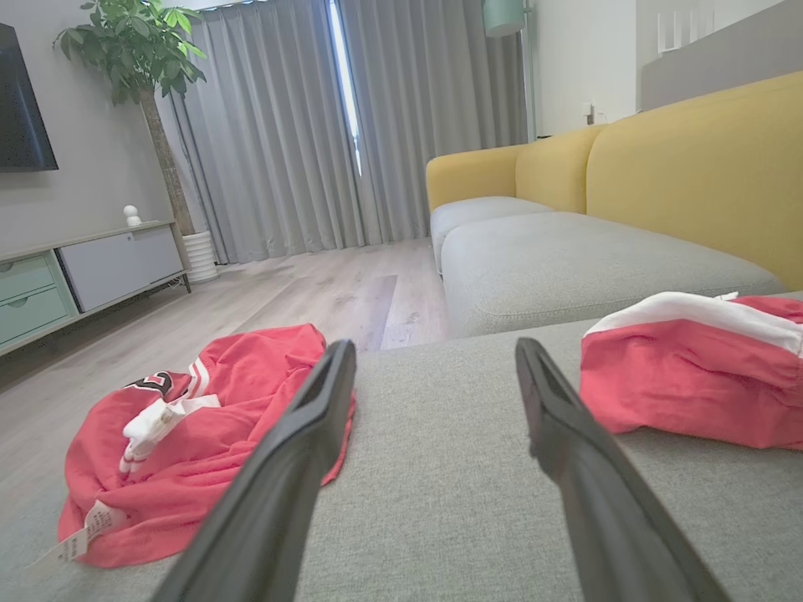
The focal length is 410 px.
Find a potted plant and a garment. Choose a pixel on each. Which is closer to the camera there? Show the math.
Potted plant: at (134, 44), depth ≈ 245.3 cm
Garment: at (751, 370), depth ≈ 23.0 cm
Comparison: 23.0 < 245.3
Answer: garment
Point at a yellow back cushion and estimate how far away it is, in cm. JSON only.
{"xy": [799, 170], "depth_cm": 68.3}
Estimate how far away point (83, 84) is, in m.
2.438
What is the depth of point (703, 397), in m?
0.255
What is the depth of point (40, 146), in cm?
202.2
